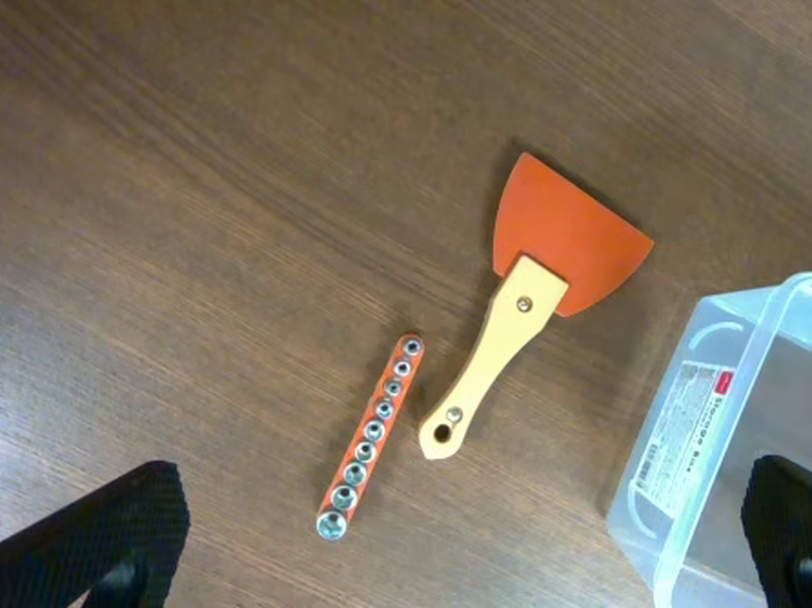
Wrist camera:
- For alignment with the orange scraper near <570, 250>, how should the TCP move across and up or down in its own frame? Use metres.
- Right 0.061 metres, down 0.068 metres.
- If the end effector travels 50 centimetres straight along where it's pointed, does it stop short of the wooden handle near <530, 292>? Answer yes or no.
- No.
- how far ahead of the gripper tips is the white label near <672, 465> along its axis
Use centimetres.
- 16.5 centimetres.
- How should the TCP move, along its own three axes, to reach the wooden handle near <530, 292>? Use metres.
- Right 0.036 metres, down 0.087 metres, forward 0.241 metres.
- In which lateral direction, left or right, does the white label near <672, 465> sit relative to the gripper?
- Right.
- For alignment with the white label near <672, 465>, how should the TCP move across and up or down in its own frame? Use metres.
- Right 0.107 metres, down 0.150 metres.
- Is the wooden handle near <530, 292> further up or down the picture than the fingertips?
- Up.
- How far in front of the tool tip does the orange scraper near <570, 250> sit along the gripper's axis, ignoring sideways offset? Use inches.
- 10.1 inches.
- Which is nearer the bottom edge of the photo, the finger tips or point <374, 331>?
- The finger tips.
